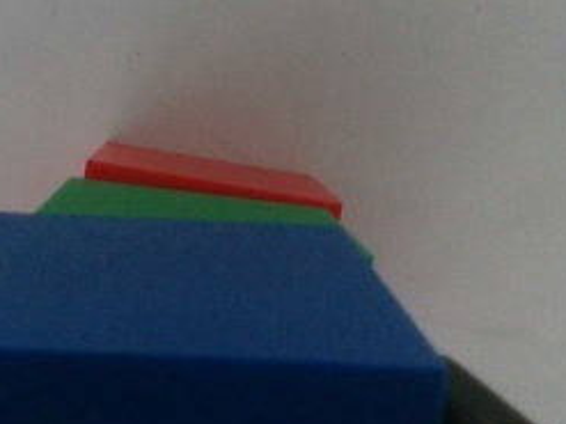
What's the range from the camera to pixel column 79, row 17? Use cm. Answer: 23.9 cm.
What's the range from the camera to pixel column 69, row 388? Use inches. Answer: 3.8 in.
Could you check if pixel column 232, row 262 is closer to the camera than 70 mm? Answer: No.
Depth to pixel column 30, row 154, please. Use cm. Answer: 24.1 cm.
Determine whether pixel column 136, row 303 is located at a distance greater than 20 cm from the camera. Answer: No.
